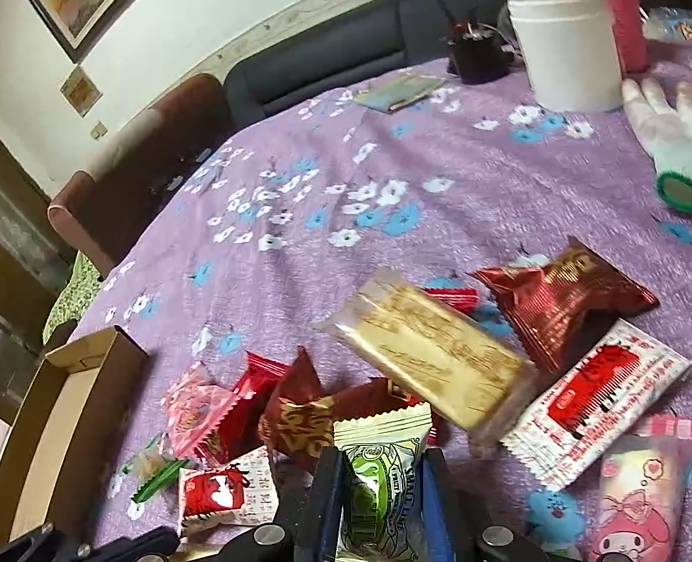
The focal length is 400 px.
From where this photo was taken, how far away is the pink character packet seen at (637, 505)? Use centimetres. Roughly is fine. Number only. 8
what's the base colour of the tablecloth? Purple
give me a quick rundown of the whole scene A table with a floral cloth has assorted wrapped snacks spread across the near side, with an open cardboard box at the left. A gripper is at the bottom edge, and a white container, a dark pen holder and a gloved hand are towards the far right. Dark seating and a wall with a framed picture are in the background.
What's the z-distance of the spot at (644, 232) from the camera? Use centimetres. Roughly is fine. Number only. 16
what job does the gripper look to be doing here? Picking up wrapped snacks
